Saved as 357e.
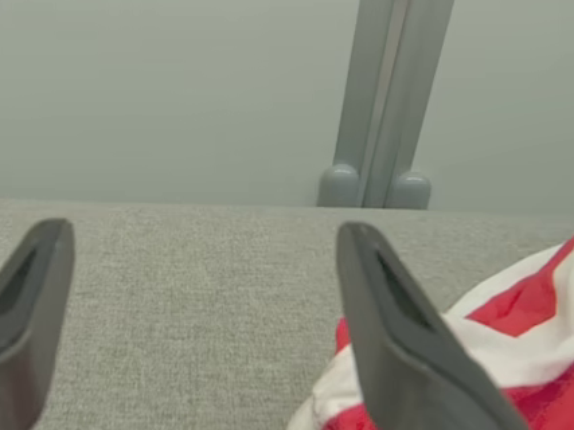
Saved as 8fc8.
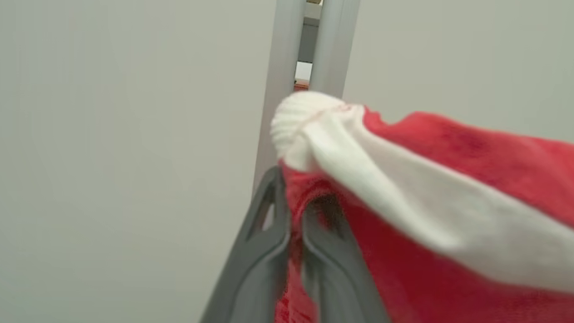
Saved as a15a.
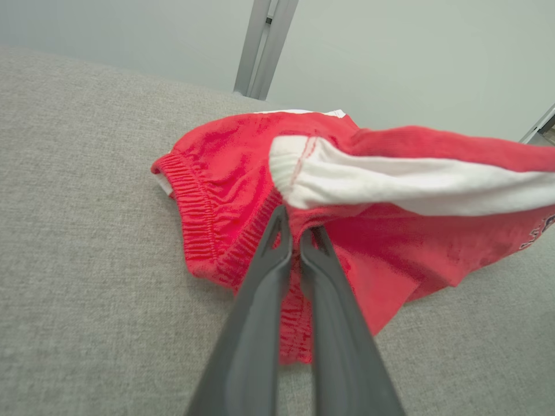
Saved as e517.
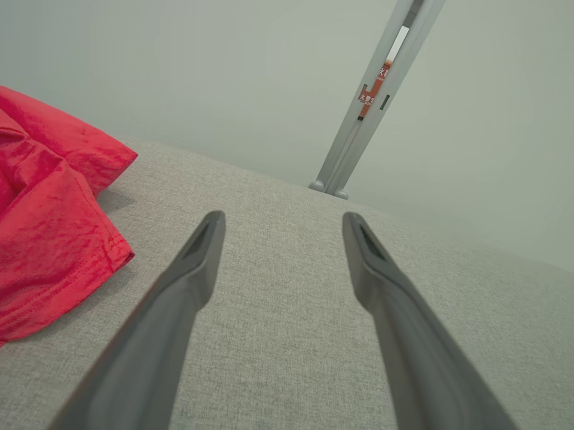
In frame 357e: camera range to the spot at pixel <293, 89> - 61.8 centimeters
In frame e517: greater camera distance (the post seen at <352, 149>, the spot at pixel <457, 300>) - the post seen at <352, 149>
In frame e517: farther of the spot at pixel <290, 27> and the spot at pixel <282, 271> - the spot at pixel <290, 27>
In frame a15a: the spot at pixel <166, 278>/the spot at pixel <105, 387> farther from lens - the spot at pixel <166, 278>
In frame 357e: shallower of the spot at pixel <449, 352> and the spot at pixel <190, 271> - the spot at pixel <449, 352>
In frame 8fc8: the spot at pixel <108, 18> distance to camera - 37.9 centimeters
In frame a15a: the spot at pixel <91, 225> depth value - 15.1 centimeters
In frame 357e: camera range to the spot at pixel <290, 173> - 66.6 centimeters
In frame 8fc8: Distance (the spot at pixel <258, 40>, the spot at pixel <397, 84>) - 16.2 centimeters
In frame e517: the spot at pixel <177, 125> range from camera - 68.1 centimeters
